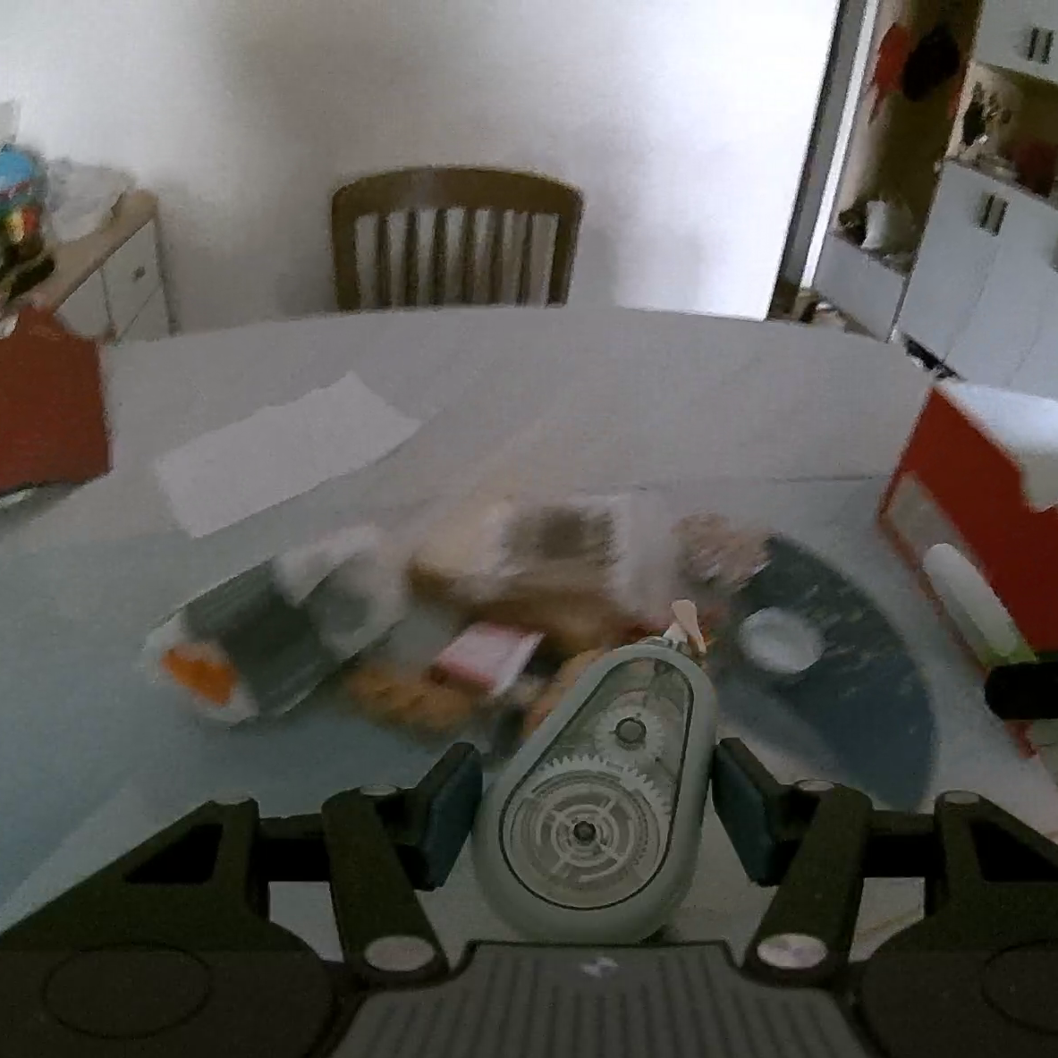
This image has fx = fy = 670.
| width across the white lid | 41 millimetres |
| viewer distance to the grey correction-tape dispenser | 143 millimetres |
| the white lid z distance from camera | 327 millimetres |
